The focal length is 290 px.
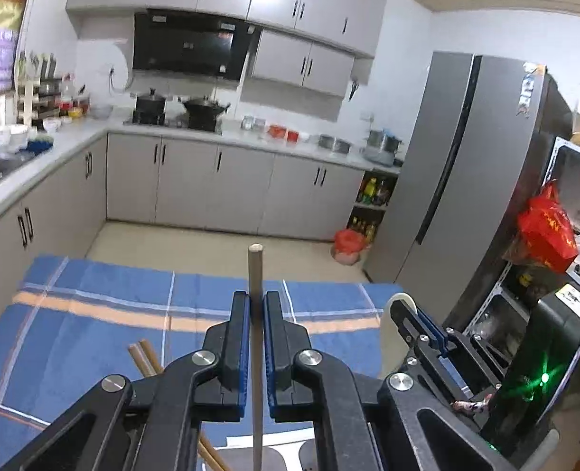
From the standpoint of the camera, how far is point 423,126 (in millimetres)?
1683

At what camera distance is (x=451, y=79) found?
1406mm

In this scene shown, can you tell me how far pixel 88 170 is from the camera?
1.334 metres

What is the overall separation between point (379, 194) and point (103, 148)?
2226 mm

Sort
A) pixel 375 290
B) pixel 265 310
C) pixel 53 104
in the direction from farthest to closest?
1. pixel 53 104
2. pixel 375 290
3. pixel 265 310

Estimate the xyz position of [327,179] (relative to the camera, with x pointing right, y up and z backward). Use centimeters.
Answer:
(29.7, 43.1, -222.8)

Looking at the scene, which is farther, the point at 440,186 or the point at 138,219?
the point at 138,219

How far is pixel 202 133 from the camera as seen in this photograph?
1899 mm

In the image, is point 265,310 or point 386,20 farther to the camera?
point 386,20

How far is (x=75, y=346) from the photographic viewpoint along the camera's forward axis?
0.992ft

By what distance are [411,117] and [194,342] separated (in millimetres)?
3085

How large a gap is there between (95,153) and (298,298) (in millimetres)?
1571

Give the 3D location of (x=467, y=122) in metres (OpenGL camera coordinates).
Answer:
(1.021, 0.615, -1.334)

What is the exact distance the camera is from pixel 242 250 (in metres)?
2.097

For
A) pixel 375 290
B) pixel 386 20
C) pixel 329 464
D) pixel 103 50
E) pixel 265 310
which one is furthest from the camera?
pixel 386 20

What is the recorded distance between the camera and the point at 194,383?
68 mm

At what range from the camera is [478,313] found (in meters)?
1.483

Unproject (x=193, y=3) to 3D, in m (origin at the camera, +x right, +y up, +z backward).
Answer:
(-0.603, 1.580, -1.439)

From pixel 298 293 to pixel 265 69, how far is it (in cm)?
190.8

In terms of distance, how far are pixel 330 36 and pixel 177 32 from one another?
3.737 ft

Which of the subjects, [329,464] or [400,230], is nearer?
[329,464]

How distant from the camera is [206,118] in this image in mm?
1960

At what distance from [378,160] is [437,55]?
1071 mm
